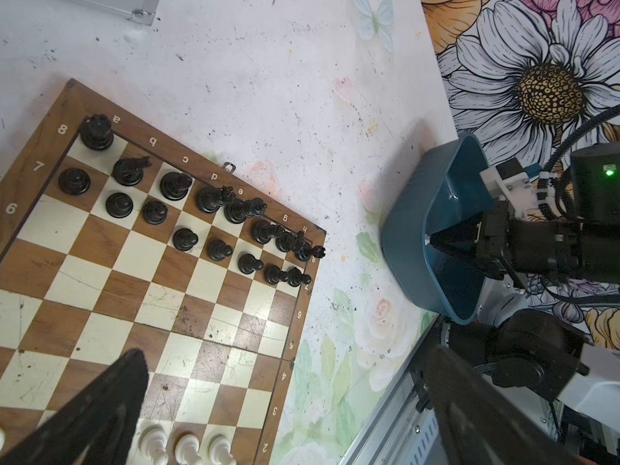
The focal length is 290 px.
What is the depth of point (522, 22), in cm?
49.0
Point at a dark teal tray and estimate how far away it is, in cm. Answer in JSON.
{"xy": [414, 238], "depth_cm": 33.0}
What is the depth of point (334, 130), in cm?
34.9
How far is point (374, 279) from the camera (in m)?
0.37
